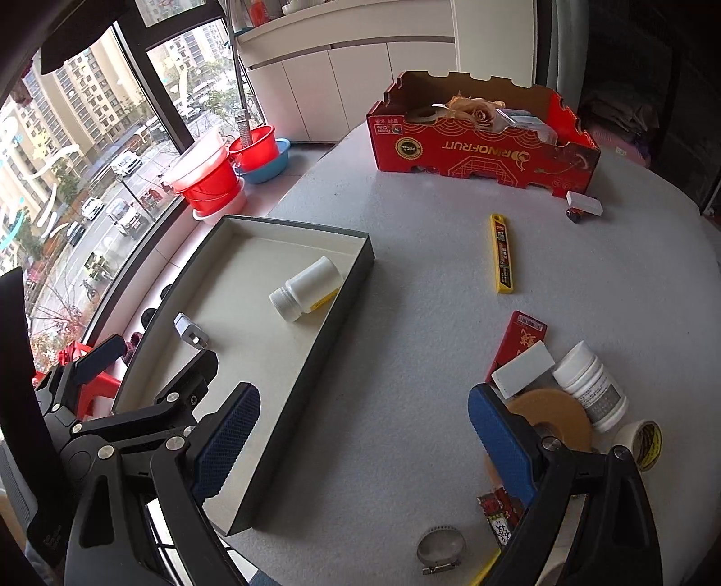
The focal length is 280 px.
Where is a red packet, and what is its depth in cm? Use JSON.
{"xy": [521, 341], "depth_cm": 19.7}
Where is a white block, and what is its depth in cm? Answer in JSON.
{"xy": [523, 370], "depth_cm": 17.7}
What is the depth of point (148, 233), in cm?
113.2
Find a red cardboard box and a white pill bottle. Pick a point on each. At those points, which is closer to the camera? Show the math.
Red cardboard box: pixel (482, 144), depth ~ 26.1 cm
White pill bottle: pixel (309, 289), depth ~ 22.5 cm
Depths: 22.5 < 26.1
Closer: white pill bottle
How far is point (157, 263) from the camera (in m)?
1.185
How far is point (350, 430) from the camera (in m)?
0.201
